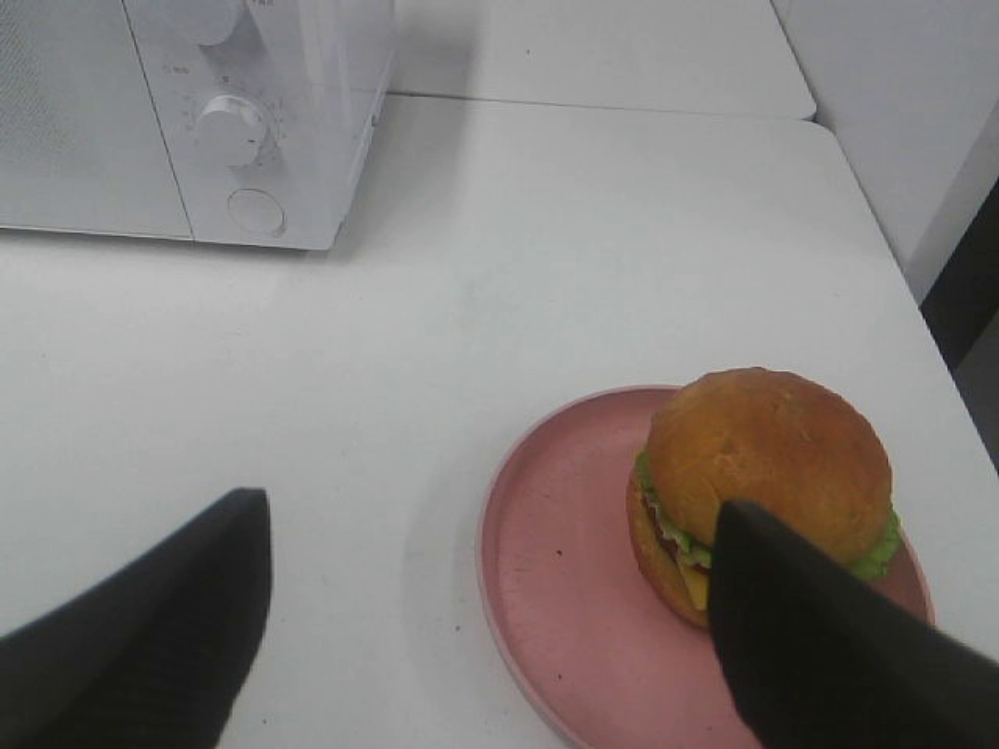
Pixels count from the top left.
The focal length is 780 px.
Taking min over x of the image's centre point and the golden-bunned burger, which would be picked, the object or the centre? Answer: the centre
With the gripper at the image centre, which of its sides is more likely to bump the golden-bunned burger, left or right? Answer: right
